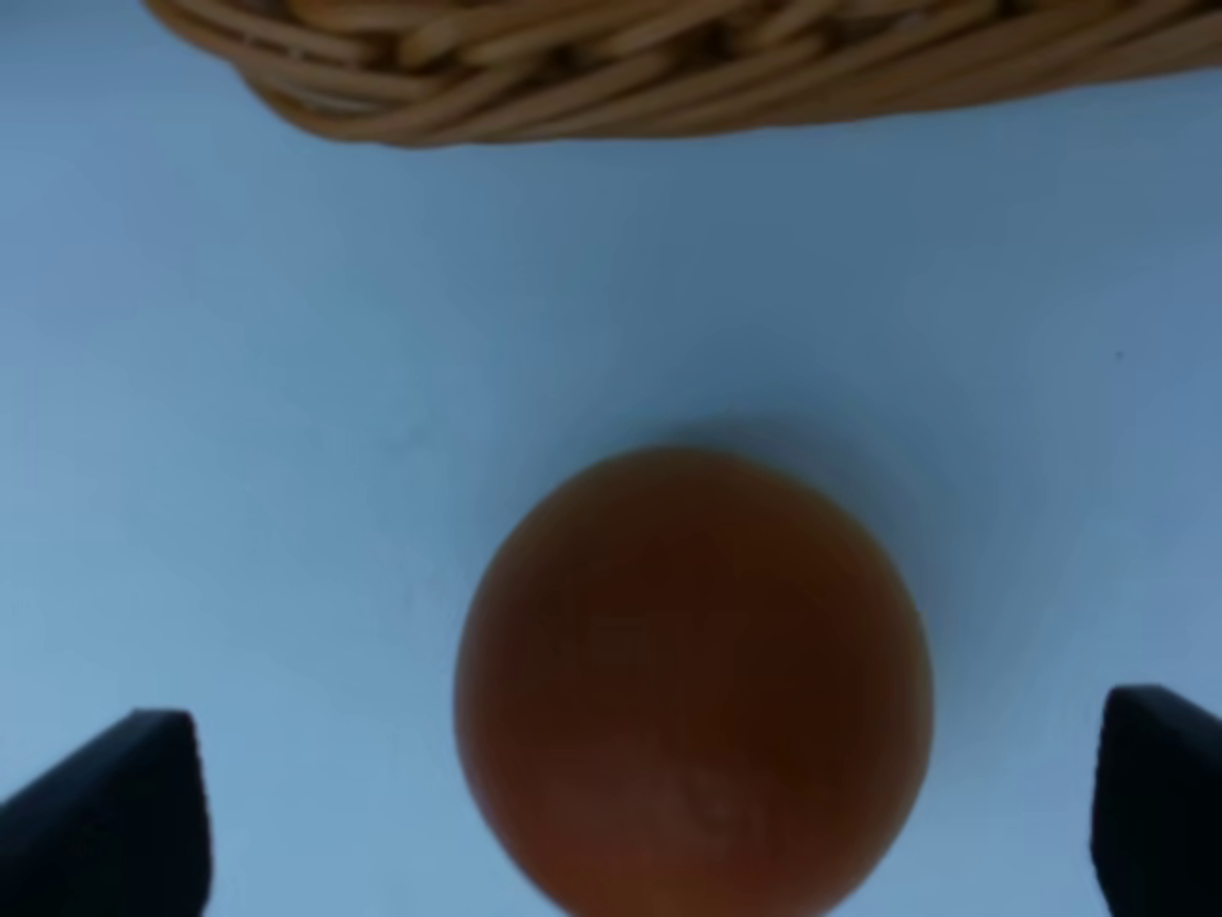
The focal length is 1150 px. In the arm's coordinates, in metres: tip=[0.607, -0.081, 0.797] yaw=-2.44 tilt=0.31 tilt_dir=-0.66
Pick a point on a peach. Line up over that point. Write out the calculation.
Peach: at (697, 677)
Going straight down, the gripper lands at: (656, 713)
Gap right in the image ≈ 0.005 m
Gap up in the image ≈ 0.004 m
Image right, in the arm's axes = (cos(yaw), sin(yaw)) = (cos(-2.44), sin(-2.44)) = (-0.764, -0.645)
Image up, in the arm's axes = (-sin(yaw), cos(yaw)) = (0.645, -0.764)
Move = gap right × image right + gap up × image up = 0.005 × (-0.764, -0.645) + 0.004 × (0.645, -0.764) = (-0.001, -0.006) m
New position = tip + move = (0.607, -0.081) + (-0.001, -0.006) = (0.606, -0.087) m
Length of the move = √((-0.001)² + (-0.006)²) = 0.006 m
Lined up before the move (within 0.02 m)? 0.006 < 0.02, so yes
